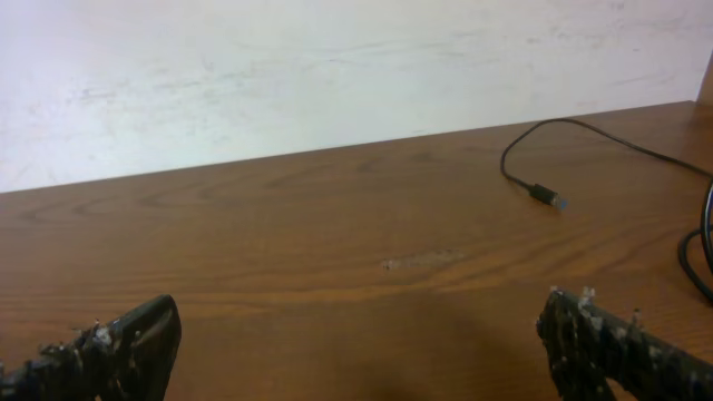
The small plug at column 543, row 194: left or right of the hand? Right.
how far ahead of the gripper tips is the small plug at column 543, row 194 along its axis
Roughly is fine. 12 inches.
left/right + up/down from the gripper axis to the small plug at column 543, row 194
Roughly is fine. 8 inches right, then 4 inches down.
